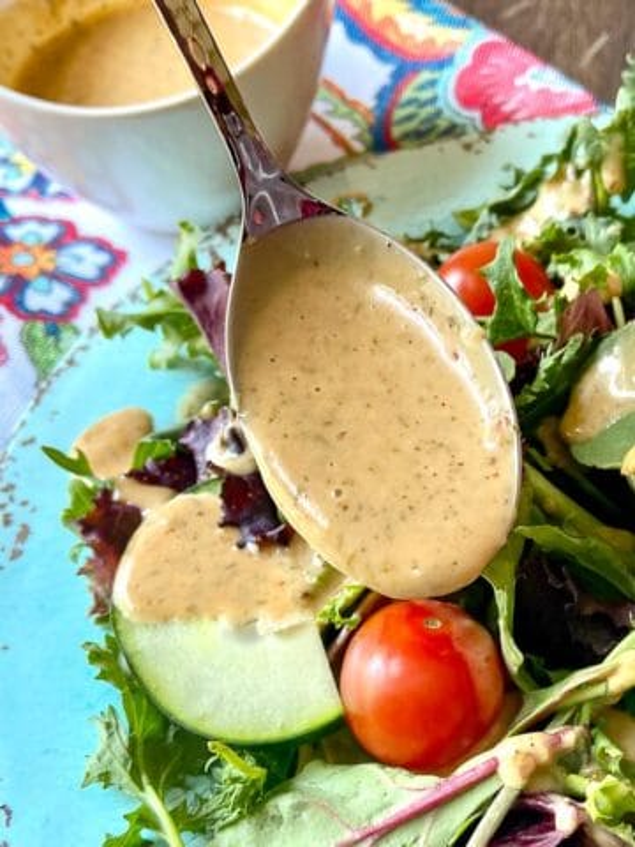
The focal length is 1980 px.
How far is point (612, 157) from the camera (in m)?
0.39
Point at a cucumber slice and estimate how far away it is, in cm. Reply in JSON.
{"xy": [235, 678], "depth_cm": 34.7}
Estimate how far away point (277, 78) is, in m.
0.42
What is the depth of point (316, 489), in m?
0.33
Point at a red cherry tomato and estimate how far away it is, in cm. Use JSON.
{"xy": [420, 683], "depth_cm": 33.2}
